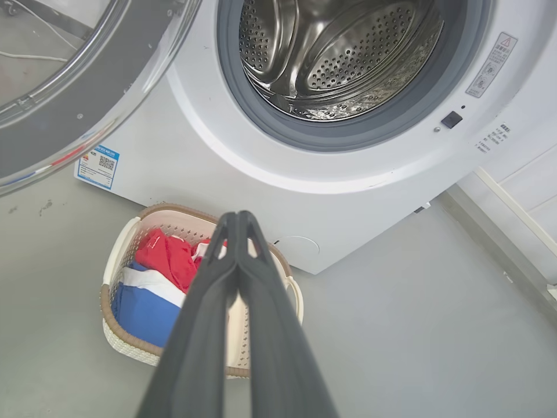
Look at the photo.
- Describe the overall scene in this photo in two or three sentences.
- A white front-loading washing machine stands with its round door open, showing an empty metal drum. On the grey floor in front of it is a cream basket with a tan rim holding red, white and blue fabric. Dark gripper fingers reach into the view from the bottom, over the basket.
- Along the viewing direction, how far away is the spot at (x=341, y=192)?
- 539 millimeters from the camera.
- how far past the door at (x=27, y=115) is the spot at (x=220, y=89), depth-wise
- I'd say 199 millimeters.
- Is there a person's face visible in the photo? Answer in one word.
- No
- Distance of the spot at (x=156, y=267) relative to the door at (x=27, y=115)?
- Around 279 millimeters, point to point.
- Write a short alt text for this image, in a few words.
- Gripper over laundry basket beside open washer
